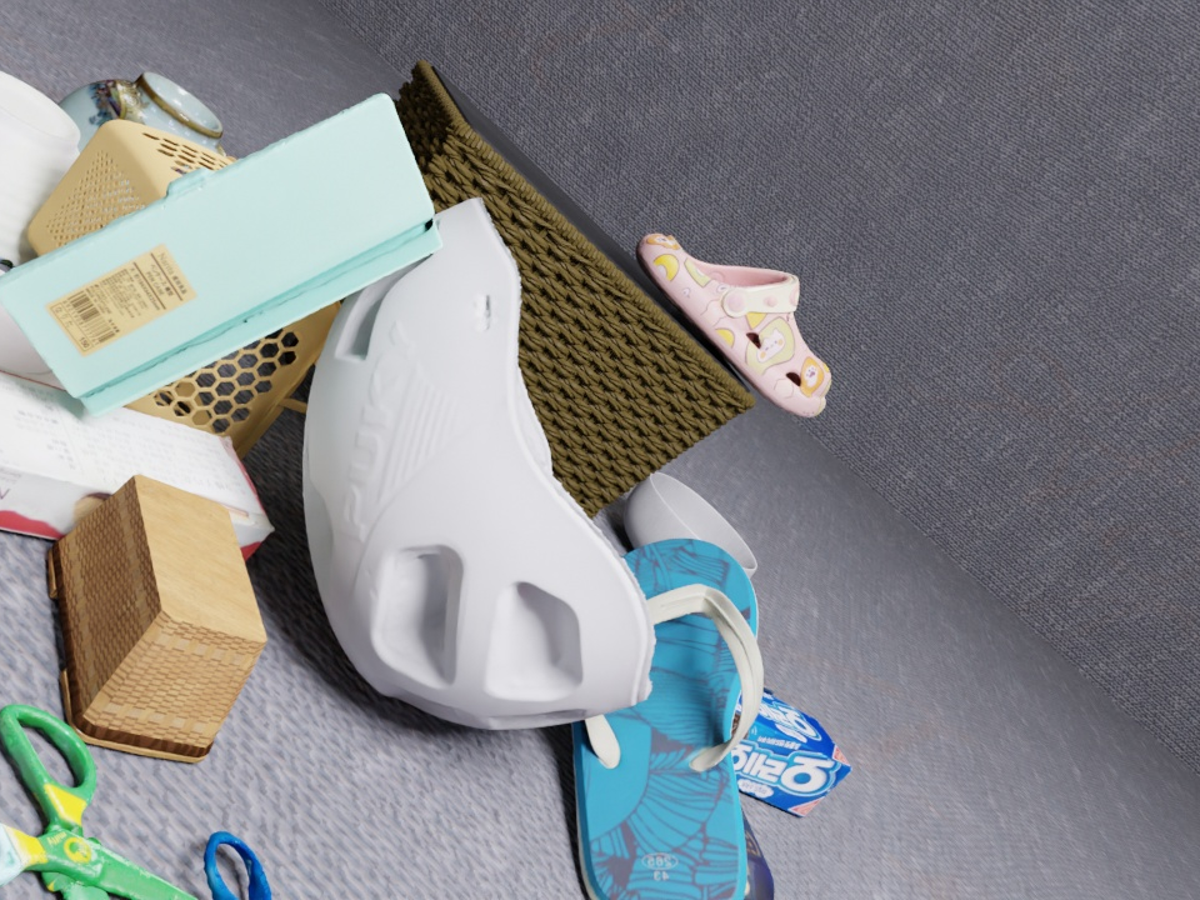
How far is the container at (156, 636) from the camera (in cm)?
48.4
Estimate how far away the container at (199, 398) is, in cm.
69.6
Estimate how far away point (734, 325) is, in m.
0.846
